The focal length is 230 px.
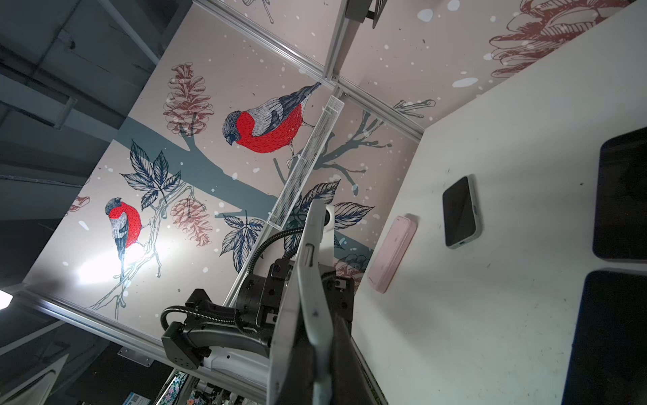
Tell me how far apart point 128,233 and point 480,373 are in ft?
3.14

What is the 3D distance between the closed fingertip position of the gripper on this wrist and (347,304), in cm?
17.0

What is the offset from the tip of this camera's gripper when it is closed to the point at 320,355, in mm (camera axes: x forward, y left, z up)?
(-20, 1, 3)

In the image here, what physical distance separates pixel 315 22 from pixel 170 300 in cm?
94.0

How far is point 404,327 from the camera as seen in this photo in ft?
1.58

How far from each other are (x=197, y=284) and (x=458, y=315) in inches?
29.92

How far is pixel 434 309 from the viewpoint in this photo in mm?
427

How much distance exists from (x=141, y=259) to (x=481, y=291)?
92.8 cm

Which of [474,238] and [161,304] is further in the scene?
[161,304]

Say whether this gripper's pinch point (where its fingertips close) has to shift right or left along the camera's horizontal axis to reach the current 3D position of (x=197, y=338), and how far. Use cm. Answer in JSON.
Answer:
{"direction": "left", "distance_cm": 21.0}

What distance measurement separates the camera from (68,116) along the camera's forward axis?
1.97 meters

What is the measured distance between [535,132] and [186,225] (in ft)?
3.06

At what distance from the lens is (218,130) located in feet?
2.64

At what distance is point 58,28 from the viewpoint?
2072mm

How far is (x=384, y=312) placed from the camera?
57.0cm

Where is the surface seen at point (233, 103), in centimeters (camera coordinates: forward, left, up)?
(81.3, 31.6, 32.3)

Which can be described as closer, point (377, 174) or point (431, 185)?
point (431, 185)

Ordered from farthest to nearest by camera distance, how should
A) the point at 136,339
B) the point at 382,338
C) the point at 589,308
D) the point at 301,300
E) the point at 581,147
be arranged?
the point at 136,339 > the point at 382,338 > the point at 581,147 > the point at 589,308 > the point at 301,300

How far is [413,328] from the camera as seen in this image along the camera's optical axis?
1.492 feet

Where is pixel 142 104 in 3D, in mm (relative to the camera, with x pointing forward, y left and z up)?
(770, 608, 303)

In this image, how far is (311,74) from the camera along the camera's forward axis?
2.781 ft

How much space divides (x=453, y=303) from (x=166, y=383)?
3.189 feet

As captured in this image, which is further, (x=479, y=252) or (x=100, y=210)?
(x=100, y=210)

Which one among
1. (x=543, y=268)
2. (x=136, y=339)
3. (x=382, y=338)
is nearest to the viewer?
(x=543, y=268)

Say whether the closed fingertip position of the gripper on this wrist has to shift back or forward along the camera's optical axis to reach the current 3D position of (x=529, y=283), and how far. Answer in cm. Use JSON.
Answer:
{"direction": "forward", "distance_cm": 20.5}

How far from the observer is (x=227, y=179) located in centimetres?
80.2

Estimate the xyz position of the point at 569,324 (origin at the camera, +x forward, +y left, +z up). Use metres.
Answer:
(0.248, -0.271, -0.126)
